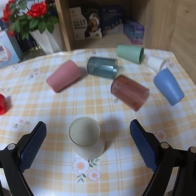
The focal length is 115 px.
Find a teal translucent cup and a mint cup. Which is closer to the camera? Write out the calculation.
Teal translucent cup: pixel (102, 68), depth ≈ 36.4 cm
Mint cup: pixel (130, 53), depth ≈ 41.3 cm
Compare the depths: 36.4 < 41.3
Answer: teal translucent cup
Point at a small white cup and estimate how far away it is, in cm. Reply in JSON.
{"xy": [156, 64], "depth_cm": 36.2}
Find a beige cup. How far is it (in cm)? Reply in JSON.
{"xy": [87, 141], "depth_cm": 16.5}
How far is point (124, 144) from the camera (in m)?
0.246
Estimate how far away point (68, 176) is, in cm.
21.0
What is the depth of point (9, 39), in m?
0.517
